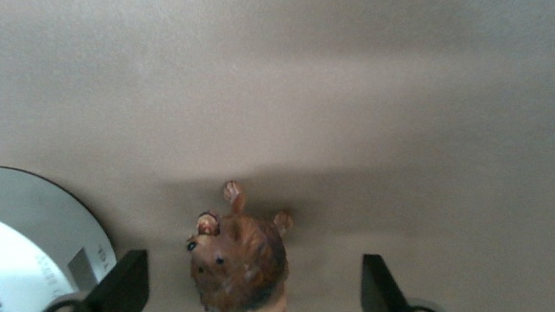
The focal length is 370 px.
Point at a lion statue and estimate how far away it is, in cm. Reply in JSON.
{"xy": [242, 264], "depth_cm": 12.9}
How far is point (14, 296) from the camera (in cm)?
18.2
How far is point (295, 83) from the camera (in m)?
0.169
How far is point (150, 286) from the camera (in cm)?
21.8
